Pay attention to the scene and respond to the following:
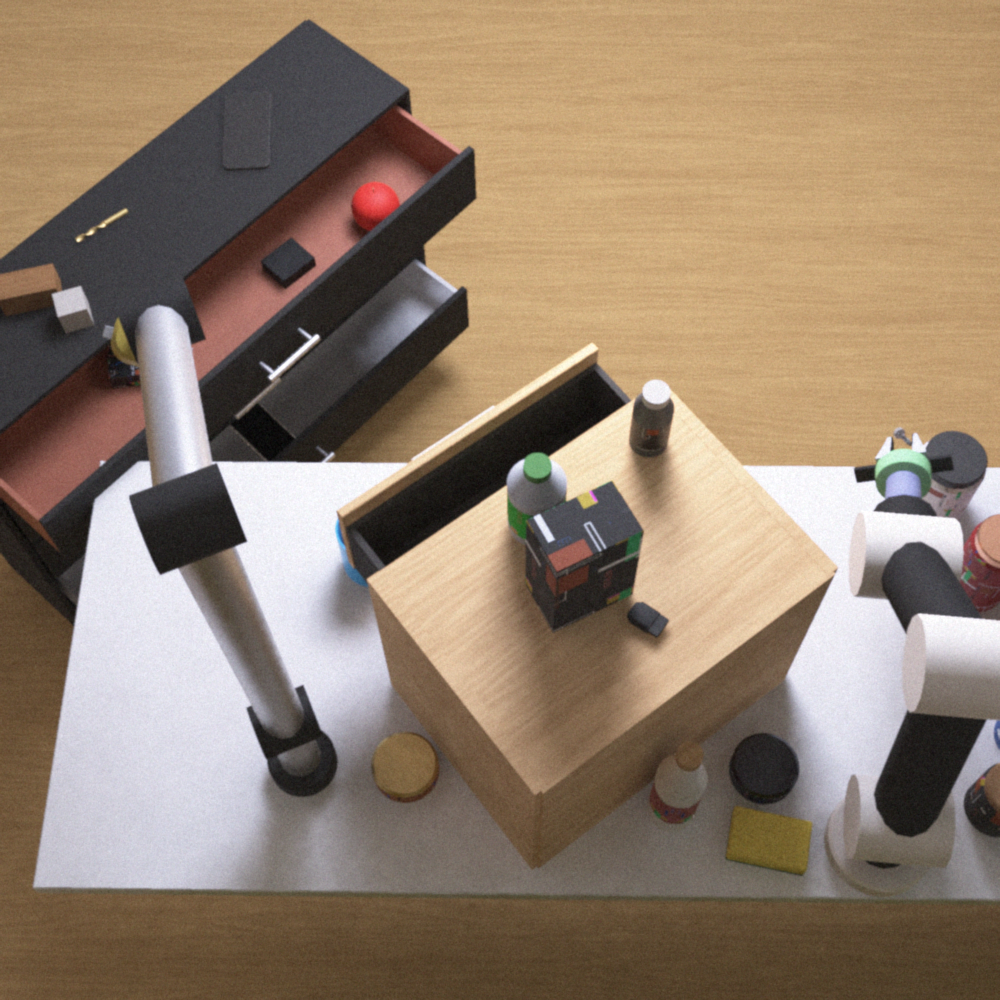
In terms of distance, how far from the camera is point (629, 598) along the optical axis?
5.192ft

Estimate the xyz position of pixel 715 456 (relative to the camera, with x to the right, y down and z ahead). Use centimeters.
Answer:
(24.7, -5.0, 166.1)

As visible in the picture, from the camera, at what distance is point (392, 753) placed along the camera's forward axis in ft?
5.98

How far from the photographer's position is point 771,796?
5.889 ft

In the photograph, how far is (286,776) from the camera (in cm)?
181.1

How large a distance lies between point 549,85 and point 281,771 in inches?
75.10

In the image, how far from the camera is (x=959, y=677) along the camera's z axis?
1.41 meters

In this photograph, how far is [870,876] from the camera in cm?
174.8

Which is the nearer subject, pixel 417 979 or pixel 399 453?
pixel 417 979

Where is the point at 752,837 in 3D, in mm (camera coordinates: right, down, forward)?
(310, 415, 1779)

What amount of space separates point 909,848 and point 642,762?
1.040 feet

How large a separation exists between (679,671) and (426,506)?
392 mm

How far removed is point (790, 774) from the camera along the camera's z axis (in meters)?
1.80

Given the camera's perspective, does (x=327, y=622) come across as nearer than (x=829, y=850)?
No

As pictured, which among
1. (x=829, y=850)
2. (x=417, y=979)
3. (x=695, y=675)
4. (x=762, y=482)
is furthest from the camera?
(x=417, y=979)

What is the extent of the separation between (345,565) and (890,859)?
784mm

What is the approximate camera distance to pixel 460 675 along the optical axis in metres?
1.54

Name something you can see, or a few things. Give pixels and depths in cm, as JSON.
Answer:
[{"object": "can", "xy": [405, 767], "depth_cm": 181.5}]
